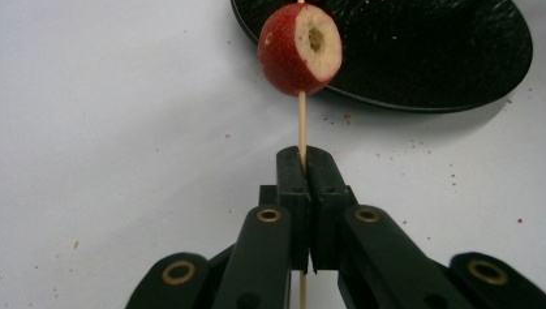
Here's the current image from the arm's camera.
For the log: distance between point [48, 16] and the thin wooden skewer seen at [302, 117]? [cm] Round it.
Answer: 21 cm
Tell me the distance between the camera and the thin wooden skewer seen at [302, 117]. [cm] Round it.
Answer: 10 cm
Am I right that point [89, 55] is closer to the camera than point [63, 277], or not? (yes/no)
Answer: no
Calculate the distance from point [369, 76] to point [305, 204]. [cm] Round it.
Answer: 12 cm
